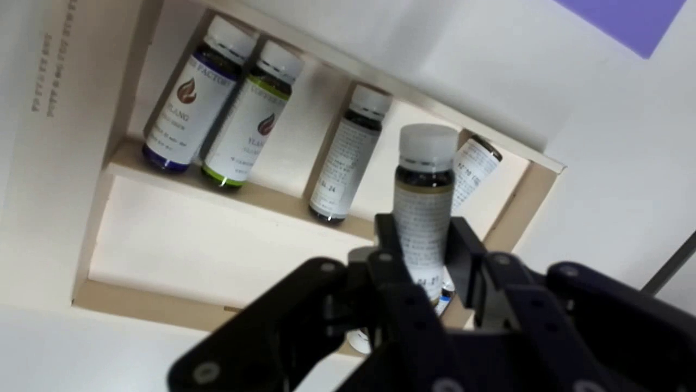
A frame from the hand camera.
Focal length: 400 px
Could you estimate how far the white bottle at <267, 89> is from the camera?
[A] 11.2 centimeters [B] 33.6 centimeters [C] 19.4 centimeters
[C]

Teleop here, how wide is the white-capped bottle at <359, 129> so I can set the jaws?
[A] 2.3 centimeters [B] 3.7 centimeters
[A]

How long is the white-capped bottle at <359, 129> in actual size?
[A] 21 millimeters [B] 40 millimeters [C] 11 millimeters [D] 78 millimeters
[D]

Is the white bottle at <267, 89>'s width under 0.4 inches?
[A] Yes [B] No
[B]

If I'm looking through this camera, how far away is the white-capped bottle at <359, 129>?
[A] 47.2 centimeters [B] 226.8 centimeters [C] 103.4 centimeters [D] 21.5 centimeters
[D]

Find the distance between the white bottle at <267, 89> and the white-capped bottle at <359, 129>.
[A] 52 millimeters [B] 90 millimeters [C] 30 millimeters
[A]

